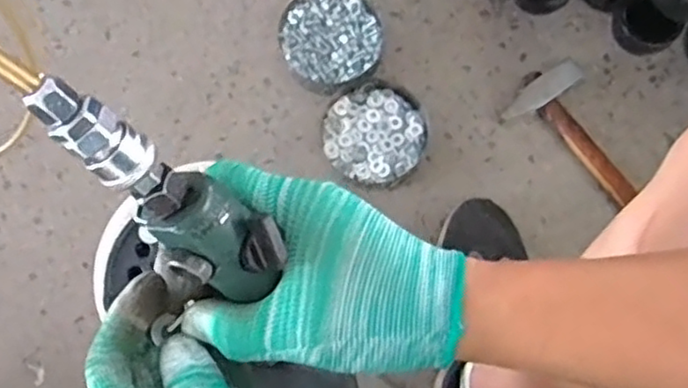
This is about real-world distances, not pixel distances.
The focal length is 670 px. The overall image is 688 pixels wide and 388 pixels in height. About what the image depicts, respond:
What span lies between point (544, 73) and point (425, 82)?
0.149m

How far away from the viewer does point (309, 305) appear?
29.3 centimetres

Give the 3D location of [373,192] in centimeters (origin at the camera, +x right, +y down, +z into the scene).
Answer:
(3.8, -0.3, 82.3)

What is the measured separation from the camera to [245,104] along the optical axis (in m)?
0.846

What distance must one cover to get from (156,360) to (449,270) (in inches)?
5.69

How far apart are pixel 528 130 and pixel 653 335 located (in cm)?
56.6

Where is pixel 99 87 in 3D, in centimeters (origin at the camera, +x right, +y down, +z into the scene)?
(-31.6, -13.9, 86.1)

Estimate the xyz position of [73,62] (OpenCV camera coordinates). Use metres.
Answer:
(-0.351, -0.172, 0.864)

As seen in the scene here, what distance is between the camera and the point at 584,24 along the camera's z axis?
2.838 feet

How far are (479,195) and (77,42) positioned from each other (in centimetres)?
55.4

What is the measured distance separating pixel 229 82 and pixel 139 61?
122 millimetres

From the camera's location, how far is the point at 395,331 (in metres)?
0.293

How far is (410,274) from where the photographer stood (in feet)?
0.978

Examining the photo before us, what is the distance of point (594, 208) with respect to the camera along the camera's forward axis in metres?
0.805

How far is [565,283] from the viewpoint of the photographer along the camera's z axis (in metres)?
0.298

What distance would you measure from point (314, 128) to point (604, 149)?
361 mm

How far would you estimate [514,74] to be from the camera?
844mm

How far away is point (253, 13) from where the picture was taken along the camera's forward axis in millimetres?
872
